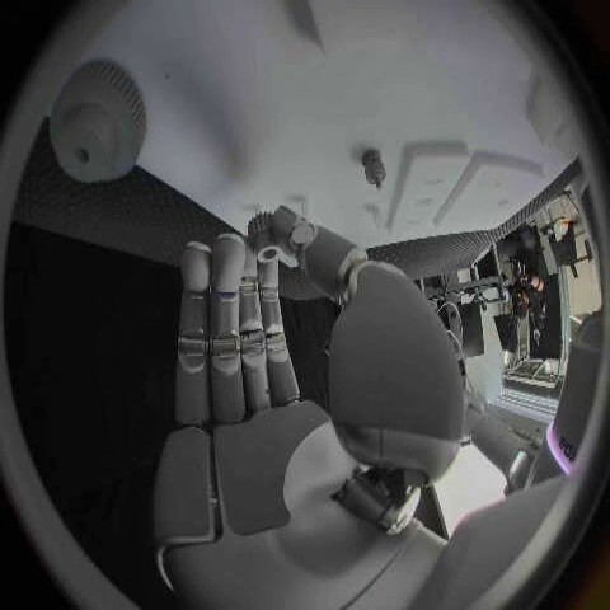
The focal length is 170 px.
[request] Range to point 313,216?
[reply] ~16.5 centimeters
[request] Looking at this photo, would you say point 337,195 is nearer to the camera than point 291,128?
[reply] nope
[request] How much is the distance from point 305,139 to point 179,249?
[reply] ~19.1 centimeters
